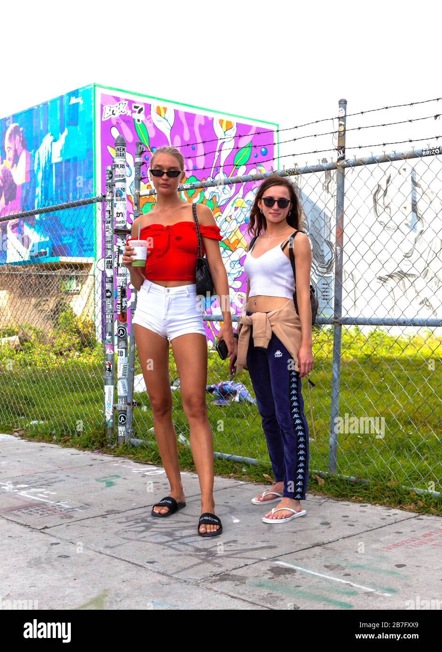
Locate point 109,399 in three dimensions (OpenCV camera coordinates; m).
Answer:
(-1.03, 0.68, 6.32)

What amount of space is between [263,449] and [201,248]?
8.11 ft

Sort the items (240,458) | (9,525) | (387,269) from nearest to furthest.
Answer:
(9,525), (240,458), (387,269)

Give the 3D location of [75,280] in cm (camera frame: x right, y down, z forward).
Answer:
(-317, -100, 1486)

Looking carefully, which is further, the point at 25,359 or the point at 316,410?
the point at 25,359

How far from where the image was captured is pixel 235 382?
28.6ft

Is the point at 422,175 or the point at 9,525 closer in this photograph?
the point at 9,525

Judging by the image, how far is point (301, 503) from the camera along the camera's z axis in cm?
445

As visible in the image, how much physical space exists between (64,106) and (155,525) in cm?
1430

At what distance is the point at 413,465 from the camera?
4789 mm

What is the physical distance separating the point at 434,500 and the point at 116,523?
197 cm

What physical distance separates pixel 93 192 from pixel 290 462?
12430 mm

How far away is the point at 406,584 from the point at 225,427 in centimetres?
376

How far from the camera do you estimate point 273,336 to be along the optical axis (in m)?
4.01

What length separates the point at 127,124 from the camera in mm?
16062

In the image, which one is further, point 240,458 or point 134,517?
point 240,458

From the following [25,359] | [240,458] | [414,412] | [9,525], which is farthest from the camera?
[25,359]

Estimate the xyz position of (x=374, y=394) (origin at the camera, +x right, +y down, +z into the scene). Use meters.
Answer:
(1.96, 0.88, 8.73)

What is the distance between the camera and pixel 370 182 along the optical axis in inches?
455

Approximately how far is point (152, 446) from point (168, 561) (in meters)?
2.57

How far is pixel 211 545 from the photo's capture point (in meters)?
3.67

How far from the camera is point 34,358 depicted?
33.0ft

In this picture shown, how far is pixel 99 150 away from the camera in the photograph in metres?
15.6
